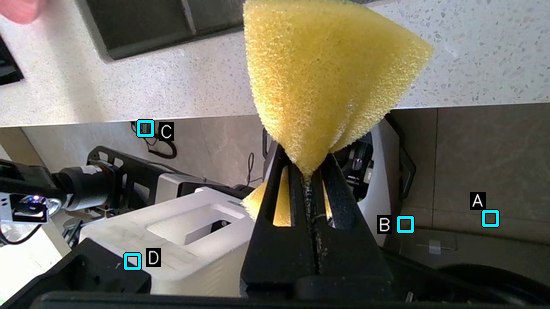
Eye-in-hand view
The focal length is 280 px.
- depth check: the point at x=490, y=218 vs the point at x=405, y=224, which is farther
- the point at x=405, y=224
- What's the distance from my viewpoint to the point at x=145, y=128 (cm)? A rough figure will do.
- 202 cm
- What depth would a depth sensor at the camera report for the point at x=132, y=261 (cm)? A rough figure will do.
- 26 cm
